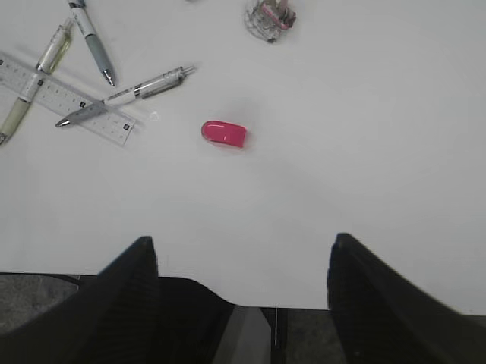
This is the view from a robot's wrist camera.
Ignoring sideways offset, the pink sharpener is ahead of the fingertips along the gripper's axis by 207 mm.
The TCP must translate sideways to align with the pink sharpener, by 10 mm to the left.
